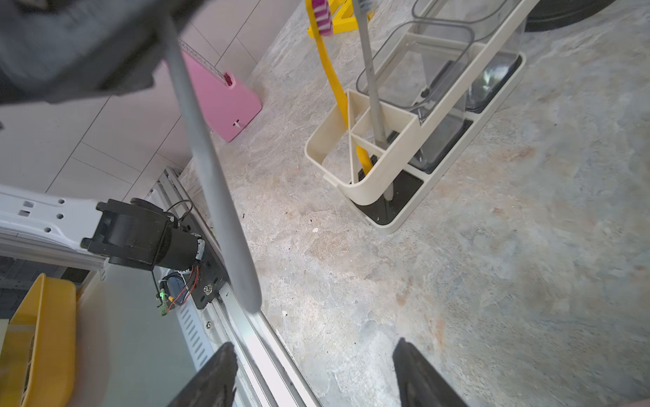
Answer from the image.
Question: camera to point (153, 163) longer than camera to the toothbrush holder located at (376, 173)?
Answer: yep

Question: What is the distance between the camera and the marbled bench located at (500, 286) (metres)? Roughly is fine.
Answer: 0.22 metres

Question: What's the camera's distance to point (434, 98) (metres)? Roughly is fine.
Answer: 0.19 metres

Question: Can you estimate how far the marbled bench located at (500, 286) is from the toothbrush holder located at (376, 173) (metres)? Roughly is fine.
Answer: 0.15 metres

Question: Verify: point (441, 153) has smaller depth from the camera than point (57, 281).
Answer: yep

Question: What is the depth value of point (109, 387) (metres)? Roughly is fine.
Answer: 0.42 metres

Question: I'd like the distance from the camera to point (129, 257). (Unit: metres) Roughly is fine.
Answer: 0.33 metres

